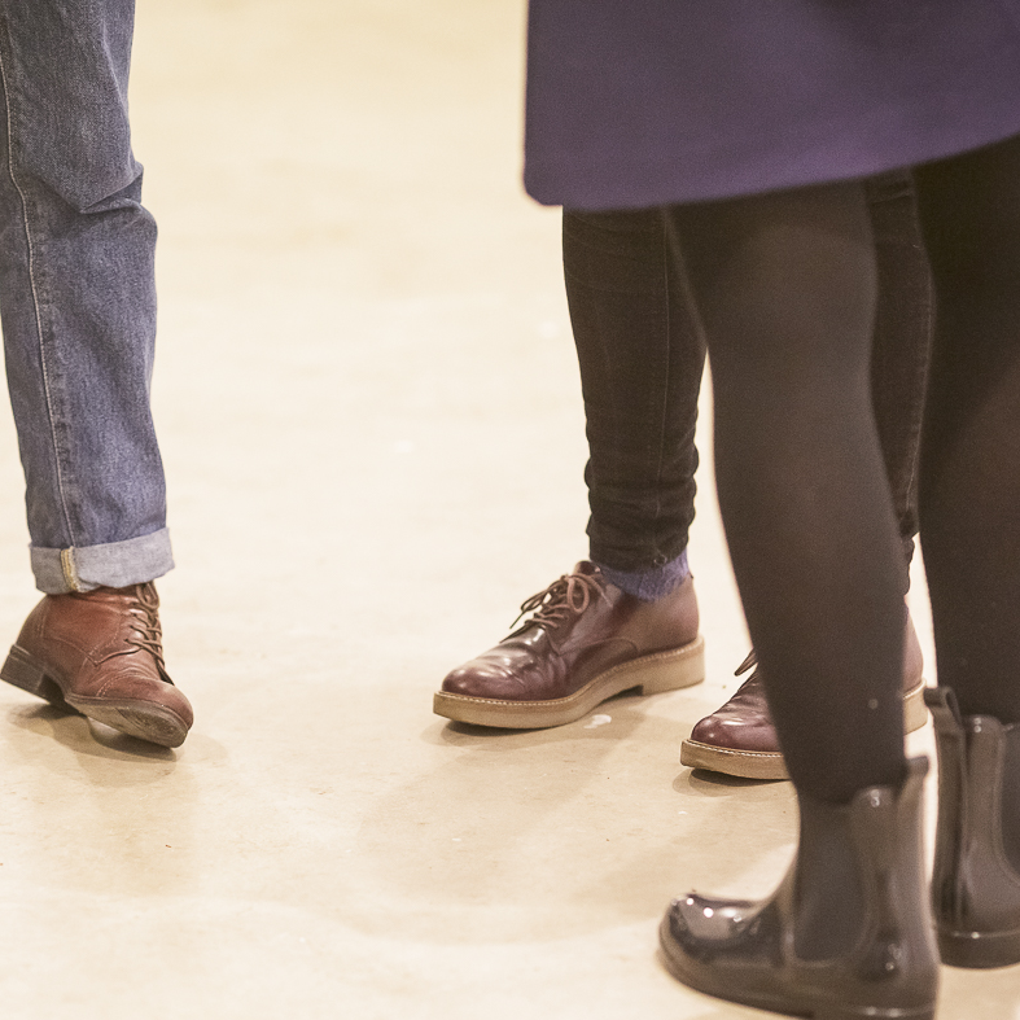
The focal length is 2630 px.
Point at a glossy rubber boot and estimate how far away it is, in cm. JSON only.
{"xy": [865, 964], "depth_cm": 207.6}
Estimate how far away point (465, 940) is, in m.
2.286
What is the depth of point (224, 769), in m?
2.653
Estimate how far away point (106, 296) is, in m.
2.672
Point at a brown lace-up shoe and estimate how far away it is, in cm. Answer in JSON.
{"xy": [577, 655], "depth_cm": 273.7}
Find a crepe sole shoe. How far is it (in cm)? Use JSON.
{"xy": [587, 696], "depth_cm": 275.4}
